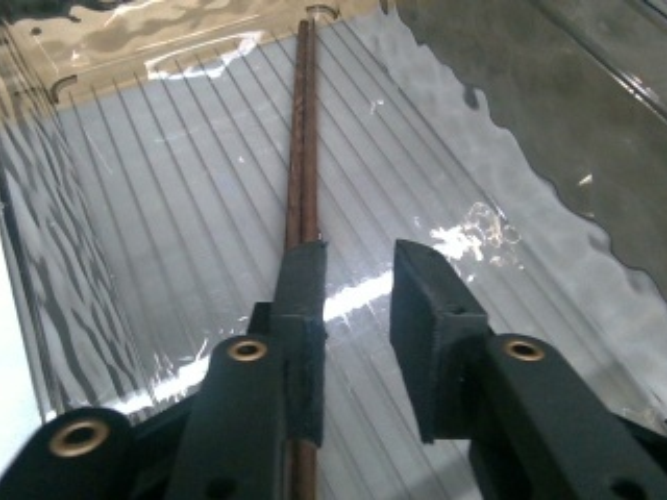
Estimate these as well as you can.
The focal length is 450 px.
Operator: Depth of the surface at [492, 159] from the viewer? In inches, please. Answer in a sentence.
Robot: That's 7.2 inches.
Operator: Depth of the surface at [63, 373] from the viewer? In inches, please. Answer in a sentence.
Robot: That's 3.3 inches.
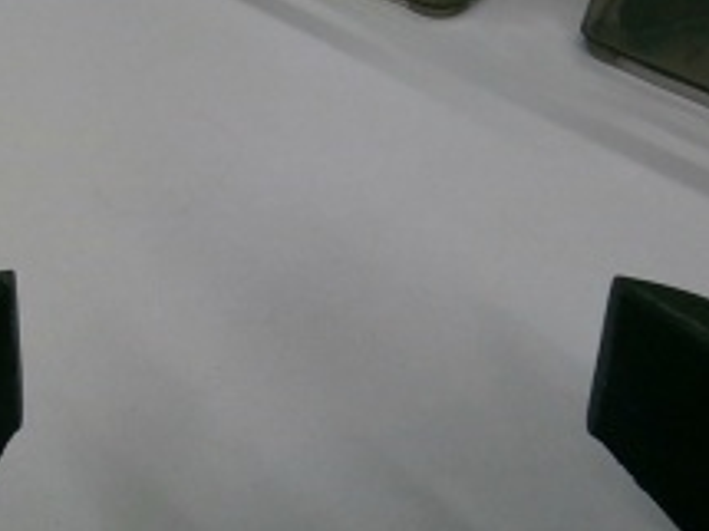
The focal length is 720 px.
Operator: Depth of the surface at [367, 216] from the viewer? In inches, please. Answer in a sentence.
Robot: That's 6.9 inches.
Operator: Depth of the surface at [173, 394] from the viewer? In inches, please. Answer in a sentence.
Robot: That's 5.6 inches.
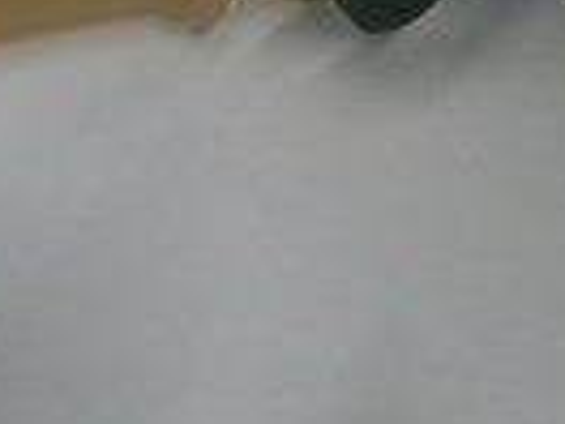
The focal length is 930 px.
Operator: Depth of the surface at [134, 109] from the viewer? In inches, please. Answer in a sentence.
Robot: That's 7.5 inches.
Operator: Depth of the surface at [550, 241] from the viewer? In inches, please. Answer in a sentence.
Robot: That's 7.8 inches.
